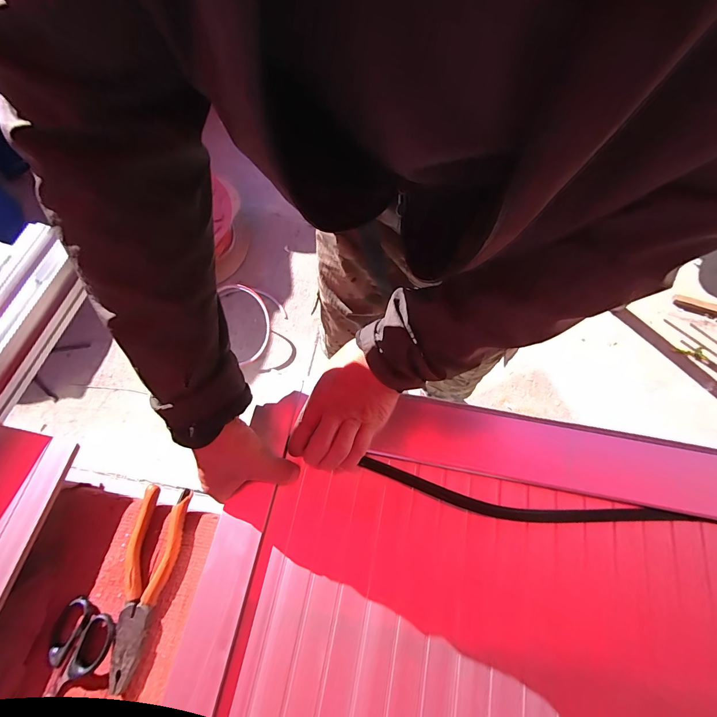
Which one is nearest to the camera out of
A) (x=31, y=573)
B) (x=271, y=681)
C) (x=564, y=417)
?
(x=271, y=681)

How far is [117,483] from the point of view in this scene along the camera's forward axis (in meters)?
1.065

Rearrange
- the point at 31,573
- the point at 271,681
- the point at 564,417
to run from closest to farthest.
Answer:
the point at 271,681 < the point at 31,573 < the point at 564,417

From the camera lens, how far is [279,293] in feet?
4.379

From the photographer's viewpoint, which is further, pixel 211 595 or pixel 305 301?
pixel 305 301

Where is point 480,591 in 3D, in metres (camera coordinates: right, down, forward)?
(0.116, 0.222, 0.347)

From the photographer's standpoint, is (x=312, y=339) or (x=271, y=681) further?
(x=312, y=339)

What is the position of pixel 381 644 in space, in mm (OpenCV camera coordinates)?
(21, 258, 329)

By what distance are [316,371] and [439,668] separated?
951 mm

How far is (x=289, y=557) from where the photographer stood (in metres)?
0.354

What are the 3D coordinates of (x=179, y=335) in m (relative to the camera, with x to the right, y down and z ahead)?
(-0.136, -0.017, 0.278)

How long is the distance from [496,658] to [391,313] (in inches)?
12.67

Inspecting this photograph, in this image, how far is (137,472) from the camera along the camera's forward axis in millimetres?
1083

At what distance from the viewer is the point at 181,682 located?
0.311 meters

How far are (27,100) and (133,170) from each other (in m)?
0.053

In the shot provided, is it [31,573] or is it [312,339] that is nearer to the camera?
[31,573]

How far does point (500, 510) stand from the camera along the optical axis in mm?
373

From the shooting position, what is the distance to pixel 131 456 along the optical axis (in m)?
1.090

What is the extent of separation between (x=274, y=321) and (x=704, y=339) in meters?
1.566

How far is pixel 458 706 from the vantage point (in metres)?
0.310

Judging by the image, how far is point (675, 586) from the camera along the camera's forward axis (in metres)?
0.349

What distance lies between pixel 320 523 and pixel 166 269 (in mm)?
272

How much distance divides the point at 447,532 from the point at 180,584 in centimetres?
27.2
